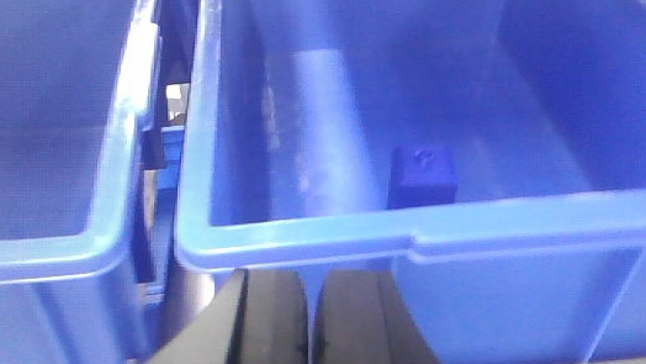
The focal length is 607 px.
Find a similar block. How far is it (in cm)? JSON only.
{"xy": [422, 173], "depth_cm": 46.3}
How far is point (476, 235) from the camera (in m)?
0.298
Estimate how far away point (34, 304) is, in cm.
31.6
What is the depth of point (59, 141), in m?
0.618
